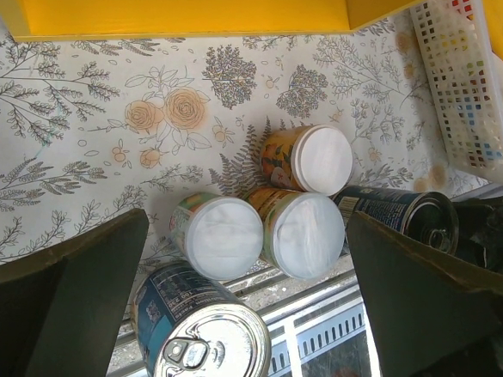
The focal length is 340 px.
[request] Where does the tall can at (194, 330) sit, left or right, with respect to the gripper?
[1] left [2] right
[reply] [1] left
[request] In a straight line, how far is the white basket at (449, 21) from the fingertips?
[1] 21.1 centimeters [2] 39.6 centimeters [3] 74.2 centimeters [4] 11.3 centimeters
[reply] [2] 39.6 centimeters
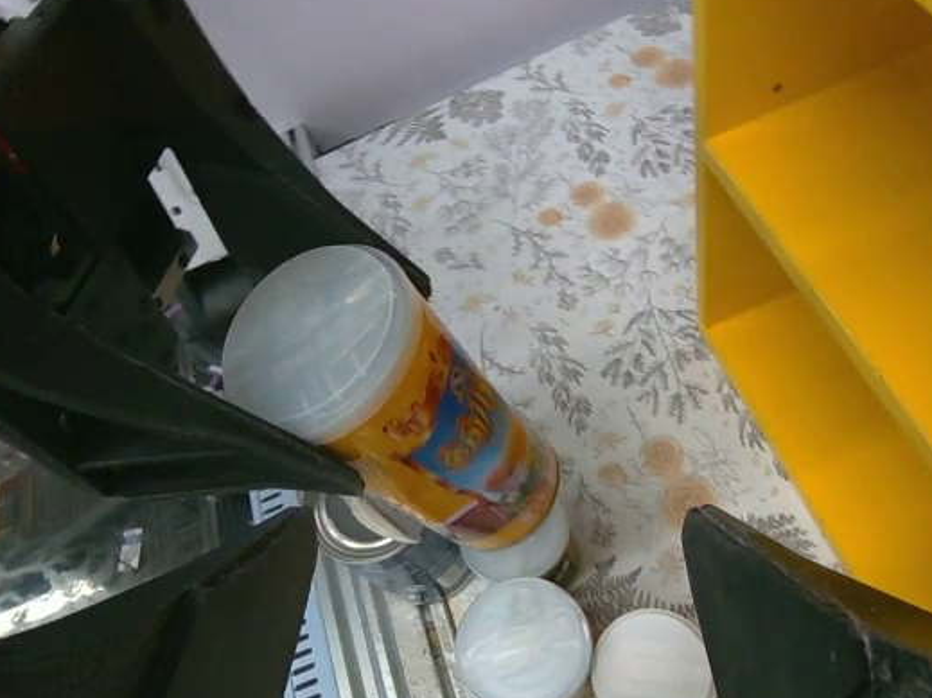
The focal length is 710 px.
[request] Where does the tin at (419, 566) sit, left or right, with respect to the gripper?
[1] right [2] left
[reply] [2] left
[request] In a straight line, how far is the plastic lid at (324, 336) from the fingertips?
[1] 27.8 centimeters [2] 8.7 centimeters [3] 15.5 centimeters [4] 4.8 centimeters
[reply] [2] 8.7 centimeters
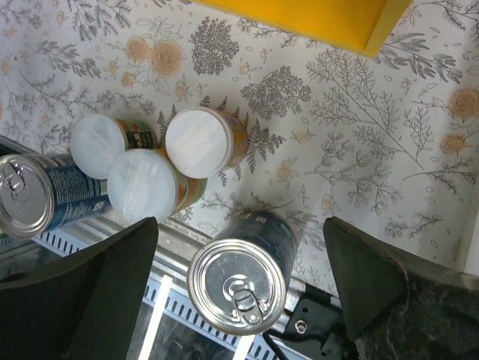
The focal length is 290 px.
[request] Where does the plastic lid at (198, 142) sit, left or right, with respect to the gripper?
[1] right [2] left
[reply] [2] left
[request] In a straight line, how far is the tin at (238, 277) from the fingertips?
[1] 6.4 centimeters [2] 11.0 centimeters
[reply] [2] 11.0 centimeters
